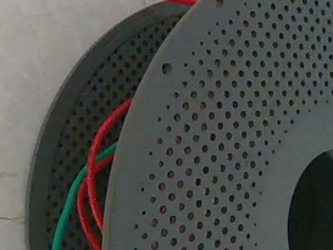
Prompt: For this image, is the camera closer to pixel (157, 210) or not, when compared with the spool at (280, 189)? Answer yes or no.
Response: Yes.

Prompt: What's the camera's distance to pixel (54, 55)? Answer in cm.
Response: 19.1 cm.

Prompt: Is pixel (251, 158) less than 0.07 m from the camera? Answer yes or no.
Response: No.

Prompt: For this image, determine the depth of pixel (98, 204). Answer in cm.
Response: 18.6 cm.

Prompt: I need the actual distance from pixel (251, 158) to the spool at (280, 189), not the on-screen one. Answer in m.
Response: 0.018 m.

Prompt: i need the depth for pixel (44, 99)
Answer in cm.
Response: 18.9 cm.

